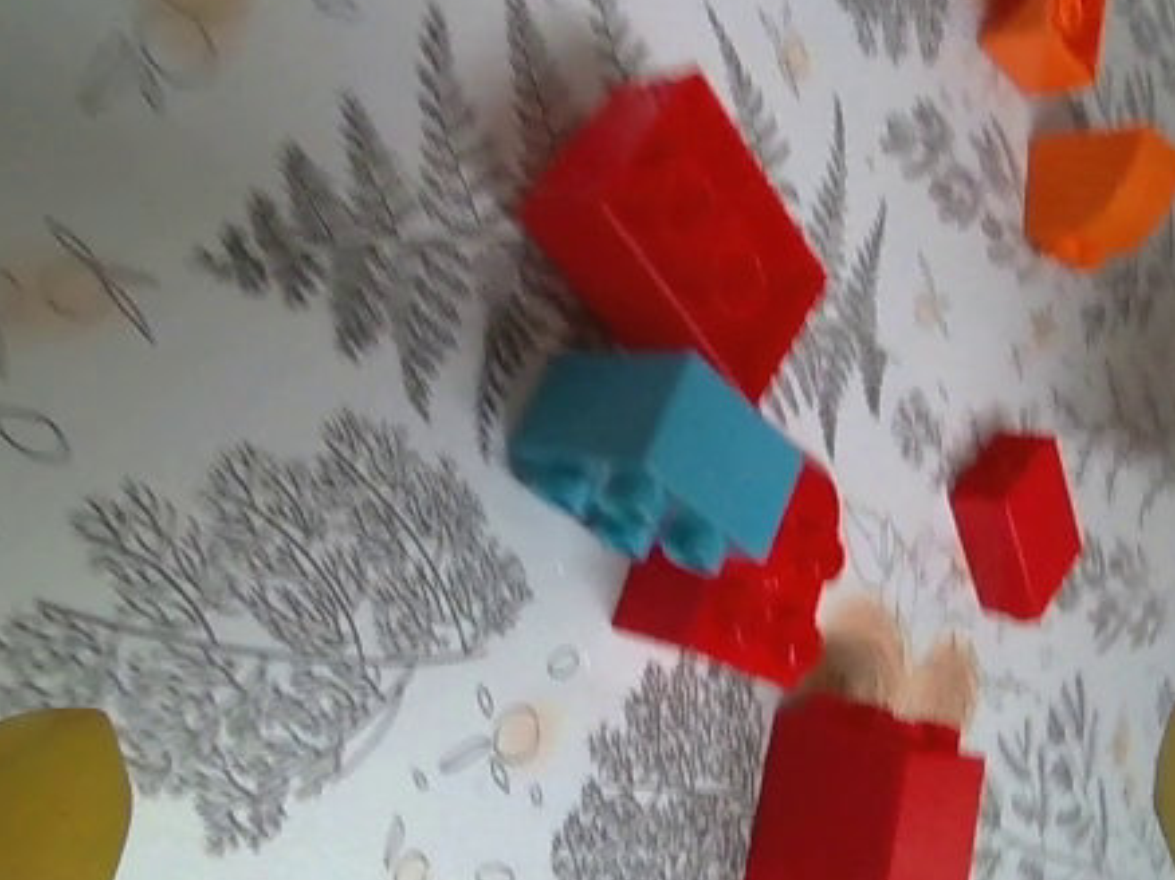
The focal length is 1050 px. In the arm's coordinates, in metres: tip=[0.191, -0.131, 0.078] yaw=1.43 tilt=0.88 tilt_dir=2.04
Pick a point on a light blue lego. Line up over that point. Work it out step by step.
Light blue lego: pixel (639, 444)
Going straight down, the gripper lands at: (289, 627)
Error right in the image ≈ 0.039 m
Error up in the image ≈ 0.024 m
Image right, in the arm's axes = (cos(yaw), sin(yaw)) = (cos(1.43), sin(1.43)) = (0.140, 0.990)
Image up, in the arm's axes = (-sin(yaw), cos(yaw)) = (-0.990, 0.140)
Move = error right × image right + error up × image up = 0.039 × (0.140, 0.990) + 0.024 × (-0.990, 0.140) = (-0.018, 0.042) m
New position = tip + move = (0.191, -0.131) + (-0.018, 0.042) = (0.173, -0.089) m
Length of the move = √((-0.018)² + 0.042²) = 0.046 m
Lined up to begin with (within 0.02 m)? 0.046 ≥ 0.02, so no
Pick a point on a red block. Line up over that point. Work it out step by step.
Red block: pixel (655, 210)
Going straight down, the gripper lands at: (289, 627)
Error right in the image ≈ 0.049 m
Error up in the image ≈ 0.058 m
Image right, in the arm's axes = (cos(yaw), sin(yaw)) = (cos(1.43), sin(1.43)) = (0.140, 0.990)
Image up, in the arm's axes = (-sin(yaw), cos(yaw)) = (-0.990, 0.140)
Move = error right × image right + error up × image up = 0.049 × (0.140, 0.990) + 0.058 × (-0.990, 0.140) = (-0.051, 0.057) m
New position = tip + move = (0.191, -0.131) + (-0.051, 0.057) = (0.140, -0.074) m
Length of the move = √((-0.051)² + 0.057²) = 0.076 m
Lined up to begin with (within 0.02 m)? 0.076 ≥ 0.02, so no
